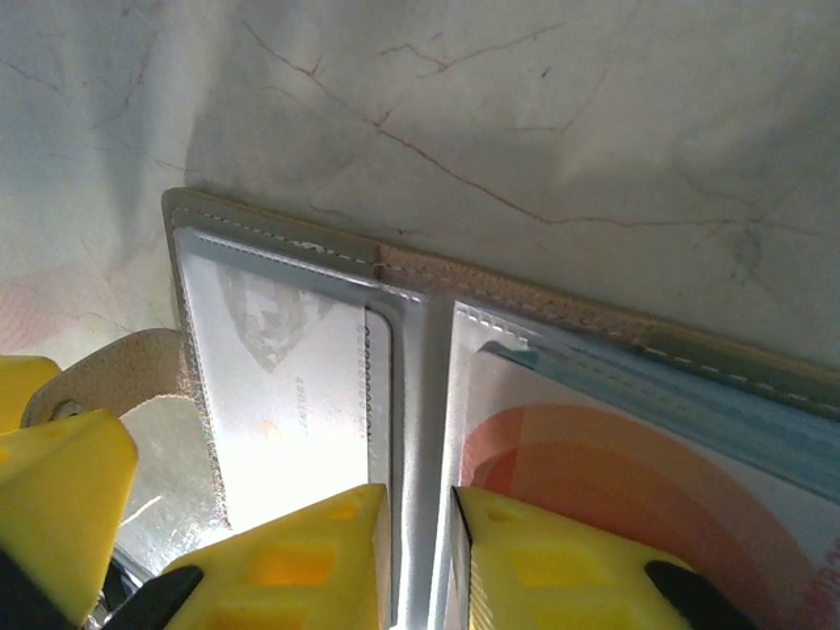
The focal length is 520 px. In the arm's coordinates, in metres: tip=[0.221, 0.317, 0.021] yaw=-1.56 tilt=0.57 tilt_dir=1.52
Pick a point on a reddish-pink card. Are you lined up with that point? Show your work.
Reddish-pink card: pixel (617, 512)
Where the gripper would land: (439, 490)
Offset right in the image ≈ 0.031 m
Offset up in the image ≈ 0.012 m (measured in the arm's xy plane; from this camera angle, the point appears below the landing spot)
Image right, in the arm's axes = (cos(yaw), sin(yaw)) = (cos(-1.56), sin(-1.56)) = (0.011, -1.000)
Image up, in the arm's axes = (-sin(yaw), cos(yaw)) = (1.000, 0.011)
Move = offset right × image right + offset up × image up = 0.031 × (0.011, -1.000) + 0.012 × (1.000, 0.011) = (0.012, -0.031) m
New position = tip + move = (0.221, 0.317) + (0.012, -0.031) = (0.233, 0.286) m
Distance to move = √(0.012² + (-0.031)²) = 0.033 m
Lined up (within 0.02 m)? 0.033 ≥ 0.02, so no
